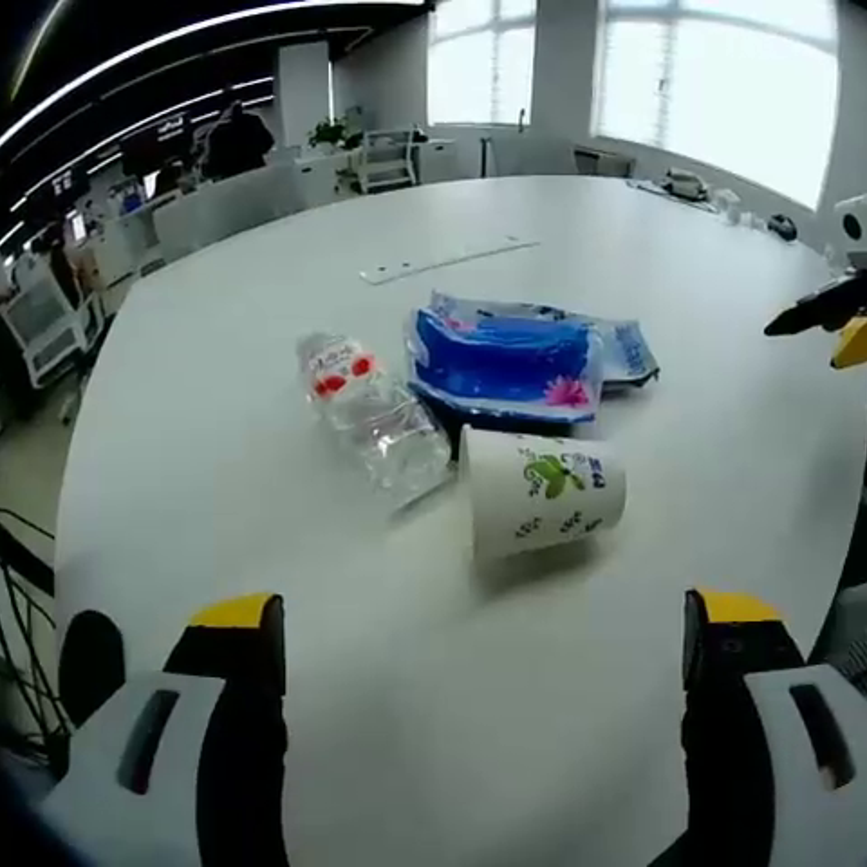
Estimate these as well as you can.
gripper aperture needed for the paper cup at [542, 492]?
~5.5 centimeters

